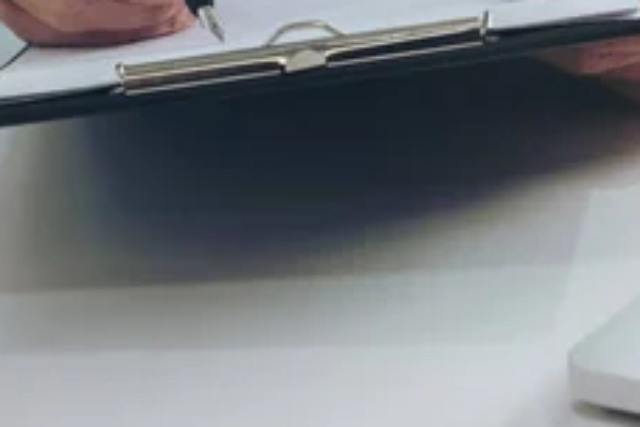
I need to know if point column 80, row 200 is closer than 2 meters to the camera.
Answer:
Yes
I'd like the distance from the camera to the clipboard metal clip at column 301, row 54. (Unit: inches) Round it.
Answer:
Maybe 40 inches.
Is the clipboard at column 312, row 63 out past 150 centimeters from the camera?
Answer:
No
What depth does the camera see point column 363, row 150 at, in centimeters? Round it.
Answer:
Close to 114 centimeters.
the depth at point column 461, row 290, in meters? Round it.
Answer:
Close to 1.02 meters.
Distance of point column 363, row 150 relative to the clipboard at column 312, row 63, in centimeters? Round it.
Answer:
It comes to 13 centimeters.
